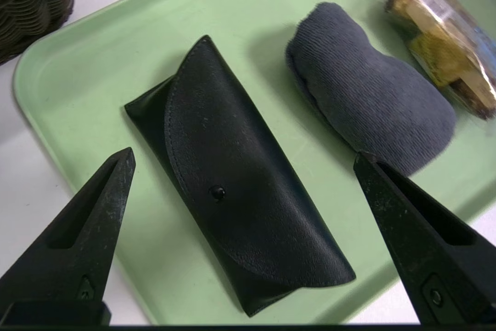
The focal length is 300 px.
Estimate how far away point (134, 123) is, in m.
0.200
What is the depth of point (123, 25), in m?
0.215
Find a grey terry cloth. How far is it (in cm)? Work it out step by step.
Location: (380, 105)
Edge pixels: (296, 31), (436, 155)
Size in pixels = sqrt((436 - 296)^2 + (155 - 31)^2) = 187 px
Real size ≈ 11.5 cm
Distance = focal length * real size / size in pixels = 300 * 11.5 / 187 = 18.4 cm
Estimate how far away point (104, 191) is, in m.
0.093
